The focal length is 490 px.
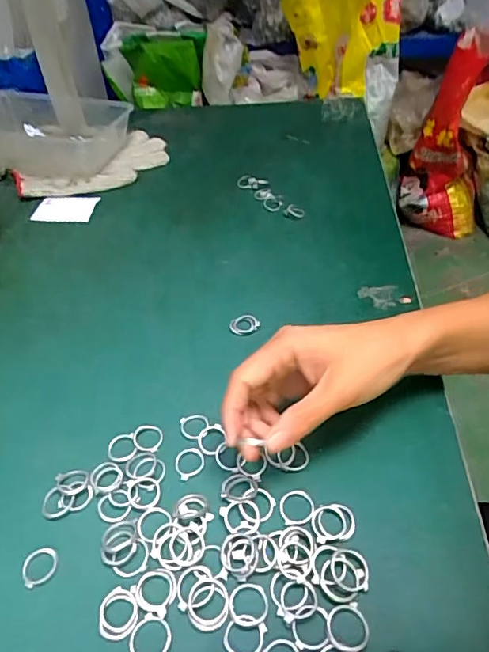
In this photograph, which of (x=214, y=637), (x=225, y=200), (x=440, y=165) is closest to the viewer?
(x=214, y=637)

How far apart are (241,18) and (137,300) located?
162.0 centimetres

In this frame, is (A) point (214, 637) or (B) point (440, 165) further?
(B) point (440, 165)

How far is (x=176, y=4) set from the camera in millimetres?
1778

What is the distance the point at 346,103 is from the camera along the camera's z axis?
738 millimetres

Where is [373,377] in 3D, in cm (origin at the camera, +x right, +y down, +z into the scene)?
(7.6, 3.0, 28.6)

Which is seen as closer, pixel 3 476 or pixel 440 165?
pixel 3 476

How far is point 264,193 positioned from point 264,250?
0.336 feet

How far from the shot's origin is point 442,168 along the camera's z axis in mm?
1575

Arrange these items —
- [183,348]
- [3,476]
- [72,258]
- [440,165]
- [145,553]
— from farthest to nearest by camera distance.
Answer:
1. [440,165]
2. [72,258]
3. [183,348]
4. [3,476]
5. [145,553]

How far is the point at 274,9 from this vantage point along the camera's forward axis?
1502mm

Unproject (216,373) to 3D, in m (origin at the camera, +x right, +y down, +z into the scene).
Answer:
(-0.022, 0.038, 0.390)

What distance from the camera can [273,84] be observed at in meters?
1.615

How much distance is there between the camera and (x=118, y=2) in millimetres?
1713

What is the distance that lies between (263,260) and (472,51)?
124.7 centimetres

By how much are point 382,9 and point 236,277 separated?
110.6 cm

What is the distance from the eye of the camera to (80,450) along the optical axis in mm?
348

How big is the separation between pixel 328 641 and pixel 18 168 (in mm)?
648

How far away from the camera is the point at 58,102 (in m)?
0.727

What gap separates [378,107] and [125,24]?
0.974 meters

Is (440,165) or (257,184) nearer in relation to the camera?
(257,184)

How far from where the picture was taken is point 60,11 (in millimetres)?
706

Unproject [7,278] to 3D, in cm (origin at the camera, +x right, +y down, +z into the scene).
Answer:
(-24.7, -4.9, 51.0)
